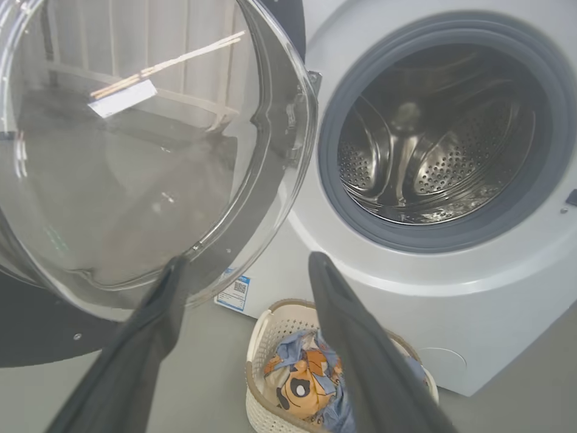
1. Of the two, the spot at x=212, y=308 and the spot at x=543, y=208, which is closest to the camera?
the spot at x=543, y=208
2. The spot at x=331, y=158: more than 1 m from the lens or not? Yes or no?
no
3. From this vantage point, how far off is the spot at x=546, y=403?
0.701 m
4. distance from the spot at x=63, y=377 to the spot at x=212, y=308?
0.302 m
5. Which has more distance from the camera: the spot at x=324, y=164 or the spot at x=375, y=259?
the spot at x=375, y=259
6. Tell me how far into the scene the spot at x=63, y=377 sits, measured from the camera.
0.475 m
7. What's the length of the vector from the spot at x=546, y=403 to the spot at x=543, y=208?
0.540 m
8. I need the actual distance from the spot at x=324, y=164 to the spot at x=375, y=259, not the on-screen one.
0.198 m
